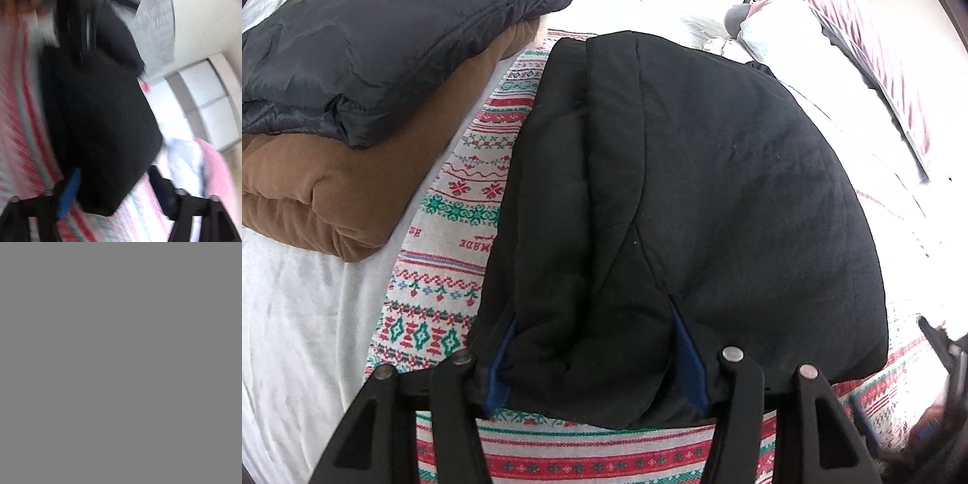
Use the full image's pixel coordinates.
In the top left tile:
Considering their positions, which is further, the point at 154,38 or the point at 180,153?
the point at 154,38

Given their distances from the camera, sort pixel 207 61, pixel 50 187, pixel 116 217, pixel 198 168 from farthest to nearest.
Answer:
1. pixel 207 61
2. pixel 198 168
3. pixel 116 217
4. pixel 50 187

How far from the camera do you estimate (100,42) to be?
323 millimetres

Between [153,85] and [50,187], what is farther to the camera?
[153,85]

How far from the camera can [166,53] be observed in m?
1.273

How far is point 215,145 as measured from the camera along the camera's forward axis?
181.2cm

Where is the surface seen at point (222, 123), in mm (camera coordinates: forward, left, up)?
(1778, -1889, 21)

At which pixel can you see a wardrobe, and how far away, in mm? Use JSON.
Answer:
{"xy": [216, 101], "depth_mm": 1835}

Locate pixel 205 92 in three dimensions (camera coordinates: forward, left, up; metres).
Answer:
(1.918, -1.561, 0.569)

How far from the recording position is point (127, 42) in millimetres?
343

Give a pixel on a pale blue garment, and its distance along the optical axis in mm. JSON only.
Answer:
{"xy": [183, 159], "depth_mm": 522}

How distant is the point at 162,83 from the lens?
7.216 feet

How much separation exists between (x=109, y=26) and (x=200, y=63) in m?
2.468

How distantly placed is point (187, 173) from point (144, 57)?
1.089 meters

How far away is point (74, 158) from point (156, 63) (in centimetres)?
152.2

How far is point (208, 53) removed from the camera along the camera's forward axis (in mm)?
1713

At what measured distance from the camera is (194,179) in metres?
0.496

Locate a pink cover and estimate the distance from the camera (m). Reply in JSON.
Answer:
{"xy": [217, 175], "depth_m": 0.449}

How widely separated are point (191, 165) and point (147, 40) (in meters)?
0.986

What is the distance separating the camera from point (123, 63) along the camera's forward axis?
0.439 meters
